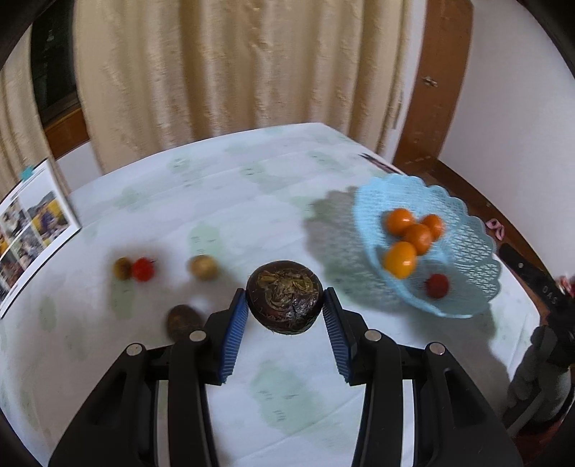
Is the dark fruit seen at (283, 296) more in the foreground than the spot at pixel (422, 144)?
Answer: yes
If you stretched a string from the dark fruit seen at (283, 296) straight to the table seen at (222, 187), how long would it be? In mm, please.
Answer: About 263 mm, straight-line.
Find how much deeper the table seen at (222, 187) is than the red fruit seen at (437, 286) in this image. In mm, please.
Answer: My estimate is 121 mm.
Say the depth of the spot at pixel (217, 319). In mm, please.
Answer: I'd say 91 mm.
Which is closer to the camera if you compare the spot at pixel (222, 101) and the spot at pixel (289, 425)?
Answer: Going with the spot at pixel (289, 425).
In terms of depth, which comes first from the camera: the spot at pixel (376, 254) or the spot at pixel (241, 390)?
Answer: That's the spot at pixel (241, 390).
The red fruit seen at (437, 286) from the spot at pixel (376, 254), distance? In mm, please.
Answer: approx 85 mm
